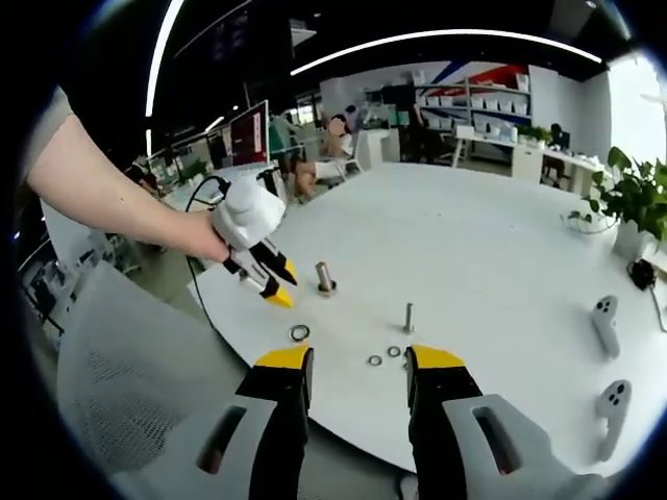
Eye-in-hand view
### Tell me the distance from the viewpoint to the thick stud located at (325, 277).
372mm

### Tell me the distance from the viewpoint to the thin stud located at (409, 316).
283mm

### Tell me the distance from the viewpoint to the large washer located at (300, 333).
327mm

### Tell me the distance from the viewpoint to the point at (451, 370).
78mm

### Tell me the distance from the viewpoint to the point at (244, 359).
289mm

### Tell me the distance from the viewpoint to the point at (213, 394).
233mm

